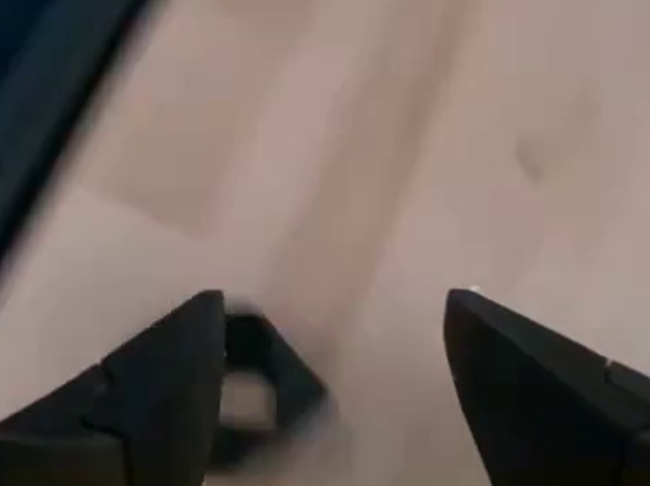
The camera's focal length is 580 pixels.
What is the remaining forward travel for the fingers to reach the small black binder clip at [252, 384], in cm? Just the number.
2.3

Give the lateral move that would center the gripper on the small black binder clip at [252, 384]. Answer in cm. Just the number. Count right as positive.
-2.0

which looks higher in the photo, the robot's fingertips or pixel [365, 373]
the robot's fingertips

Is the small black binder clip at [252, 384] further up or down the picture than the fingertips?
down

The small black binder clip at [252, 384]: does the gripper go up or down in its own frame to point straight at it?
down

